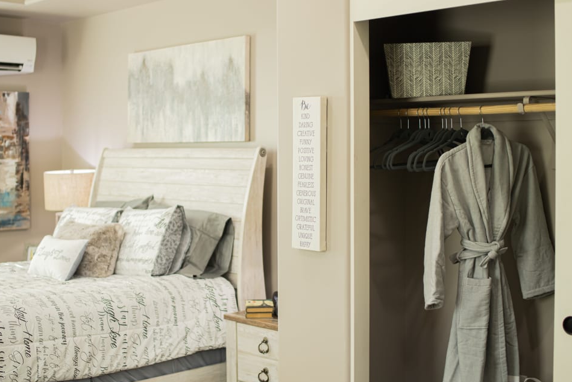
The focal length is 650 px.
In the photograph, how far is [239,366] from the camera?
10.7ft

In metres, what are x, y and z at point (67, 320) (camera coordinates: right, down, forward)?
(-1.01, 0.60, 3.00)

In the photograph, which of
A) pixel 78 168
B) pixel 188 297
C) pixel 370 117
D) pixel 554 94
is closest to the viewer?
pixel 554 94

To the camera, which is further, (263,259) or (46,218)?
(46,218)

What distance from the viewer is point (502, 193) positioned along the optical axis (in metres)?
2.42

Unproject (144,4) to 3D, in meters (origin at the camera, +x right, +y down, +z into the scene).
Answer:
(-1.01, -1.32, 4.61)

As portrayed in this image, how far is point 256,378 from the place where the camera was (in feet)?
10.5

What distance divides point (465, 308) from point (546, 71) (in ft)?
3.42

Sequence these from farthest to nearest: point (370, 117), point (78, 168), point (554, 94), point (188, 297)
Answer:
point (78, 168), point (188, 297), point (370, 117), point (554, 94)

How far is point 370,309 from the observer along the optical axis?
2.92 m

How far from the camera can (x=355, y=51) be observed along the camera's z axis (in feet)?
7.58

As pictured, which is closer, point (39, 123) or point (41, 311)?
point (41, 311)

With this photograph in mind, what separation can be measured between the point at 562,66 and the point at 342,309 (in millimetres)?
1095

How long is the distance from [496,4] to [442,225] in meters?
1.05

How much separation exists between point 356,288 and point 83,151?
11.7ft

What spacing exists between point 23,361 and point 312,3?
6.37ft

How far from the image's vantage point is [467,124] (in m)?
2.90

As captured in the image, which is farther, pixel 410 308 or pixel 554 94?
pixel 410 308

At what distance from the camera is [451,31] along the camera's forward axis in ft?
9.60

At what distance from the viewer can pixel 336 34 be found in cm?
233

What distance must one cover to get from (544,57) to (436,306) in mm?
1126

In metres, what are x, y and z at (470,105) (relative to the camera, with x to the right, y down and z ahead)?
(0.75, -0.35, 2.66)

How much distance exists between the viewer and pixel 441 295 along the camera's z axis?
235 centimetres
